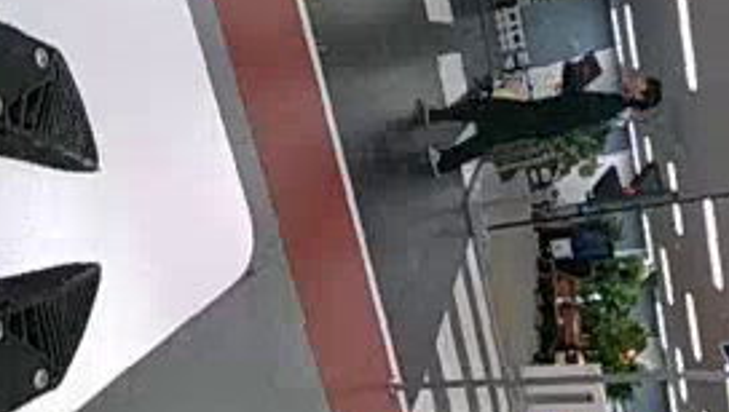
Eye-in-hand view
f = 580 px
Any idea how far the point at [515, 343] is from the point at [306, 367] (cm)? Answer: Approximately 637 centimeters
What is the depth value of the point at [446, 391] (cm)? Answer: Approximately 430 centimeters
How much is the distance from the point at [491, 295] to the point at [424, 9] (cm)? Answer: Approximately 332 centimeters
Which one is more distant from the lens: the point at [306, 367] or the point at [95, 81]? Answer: The point at [306, 367]
